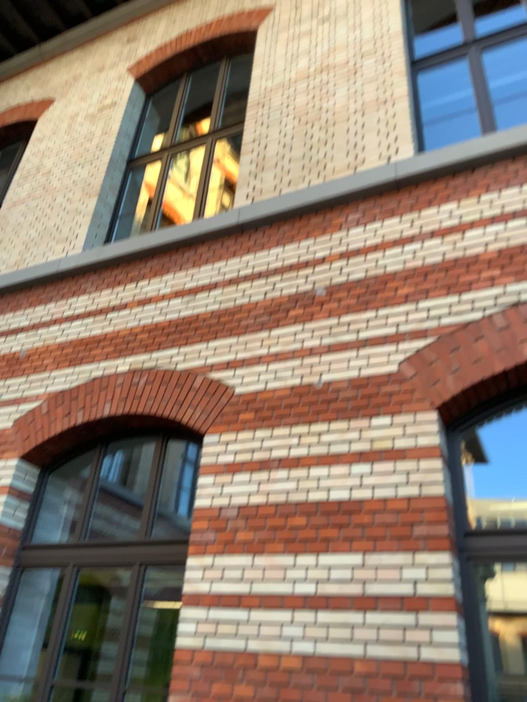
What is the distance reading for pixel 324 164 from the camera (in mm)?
4840

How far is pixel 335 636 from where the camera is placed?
9.57 ft

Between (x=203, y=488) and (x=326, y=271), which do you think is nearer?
(x=203, y=488)

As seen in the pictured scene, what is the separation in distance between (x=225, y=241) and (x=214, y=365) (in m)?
1.20

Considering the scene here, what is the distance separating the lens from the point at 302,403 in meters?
3.71

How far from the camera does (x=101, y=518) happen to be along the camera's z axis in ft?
14.1

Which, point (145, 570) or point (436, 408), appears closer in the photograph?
point (436, 408)

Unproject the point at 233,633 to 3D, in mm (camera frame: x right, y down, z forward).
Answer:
(-158, 1569, 3133)

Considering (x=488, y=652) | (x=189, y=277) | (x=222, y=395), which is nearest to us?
(x=488, y=652)

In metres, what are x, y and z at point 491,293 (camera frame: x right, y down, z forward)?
(1.40, -0.31, 3.55)

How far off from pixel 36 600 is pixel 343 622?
7.99 ft

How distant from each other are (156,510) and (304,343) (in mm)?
1600

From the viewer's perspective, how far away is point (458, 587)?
9.25ft

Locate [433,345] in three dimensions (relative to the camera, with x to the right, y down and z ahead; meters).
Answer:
(1.04, 0.01, 3.53)

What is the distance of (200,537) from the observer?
11.6 feet

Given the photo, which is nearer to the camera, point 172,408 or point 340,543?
point 340,543

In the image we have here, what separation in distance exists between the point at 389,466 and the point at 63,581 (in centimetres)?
244

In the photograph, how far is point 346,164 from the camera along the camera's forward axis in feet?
15.7

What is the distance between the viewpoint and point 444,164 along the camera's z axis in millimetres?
4156

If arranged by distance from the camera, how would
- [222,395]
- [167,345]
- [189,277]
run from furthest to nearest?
1. [189,277]
2. [167,345]
3. [222,395]

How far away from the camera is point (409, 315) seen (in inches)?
146

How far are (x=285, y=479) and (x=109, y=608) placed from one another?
1564 millimetres

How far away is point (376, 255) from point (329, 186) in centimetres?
79
